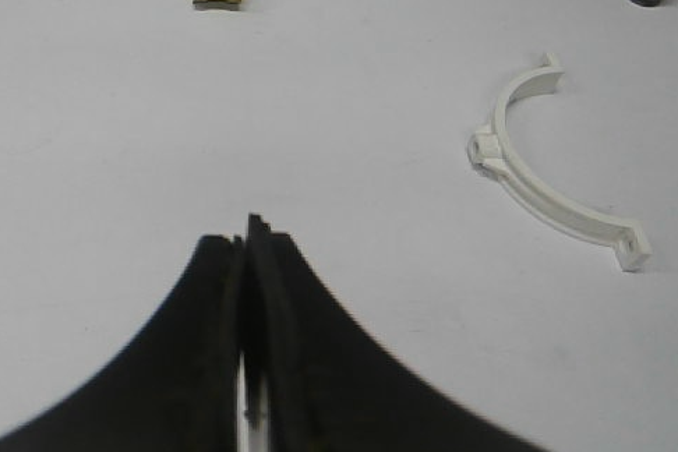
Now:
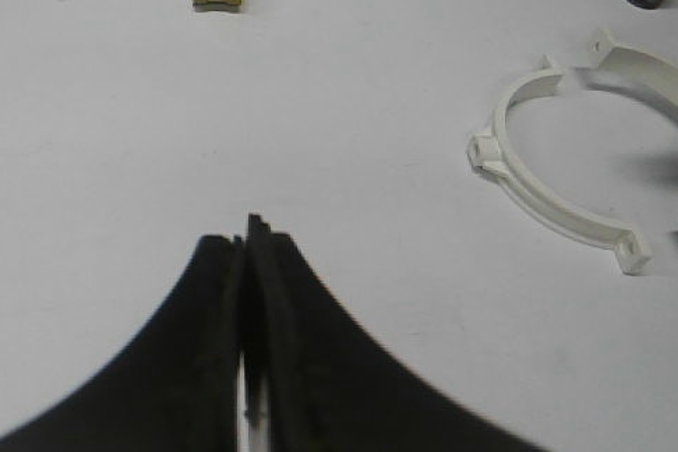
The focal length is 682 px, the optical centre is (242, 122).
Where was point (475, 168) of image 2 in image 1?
[474, 165]
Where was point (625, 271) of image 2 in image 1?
[625, 268]
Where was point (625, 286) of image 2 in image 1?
[625, 284]
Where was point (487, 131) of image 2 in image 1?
[487, 129]
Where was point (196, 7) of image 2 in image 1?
[195, 5]
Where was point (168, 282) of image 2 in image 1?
[167, 280]
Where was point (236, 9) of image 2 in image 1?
[236, 7]
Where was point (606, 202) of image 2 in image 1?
[606, 200]
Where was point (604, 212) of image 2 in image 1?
[604, 210]
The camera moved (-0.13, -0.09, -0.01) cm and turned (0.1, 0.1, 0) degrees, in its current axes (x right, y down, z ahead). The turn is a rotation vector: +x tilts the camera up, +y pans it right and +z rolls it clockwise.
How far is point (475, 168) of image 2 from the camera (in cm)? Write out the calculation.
In image 1: (474, 165)
Lens distortion: small
Without the rotation = (474, 165) rotated by (-0.1, -0.1, 0) degrees = (473, 166)
Disparity in x = 473 − 475 = -2 px, too small to triangulate
Depth by eye ≈ 41.0 cm
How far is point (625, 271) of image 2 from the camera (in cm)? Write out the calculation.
In image 1: (625, 268)
Lens distortion: small
Without the rotation = (625, 268) rotated by (-0.1, -0.1, 0) degrees = (624, 269)
Disparity in y = 269 − 271 = -2 px, too small to triangulate
Depth by eye ≈ 37.0 cm
